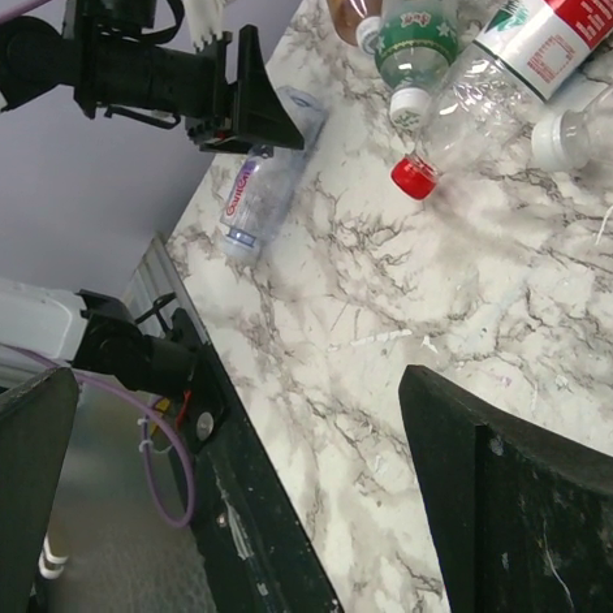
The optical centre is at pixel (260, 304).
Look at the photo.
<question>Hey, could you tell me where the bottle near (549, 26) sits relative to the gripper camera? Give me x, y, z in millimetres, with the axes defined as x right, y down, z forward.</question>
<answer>(172, -165, 331)</answer>
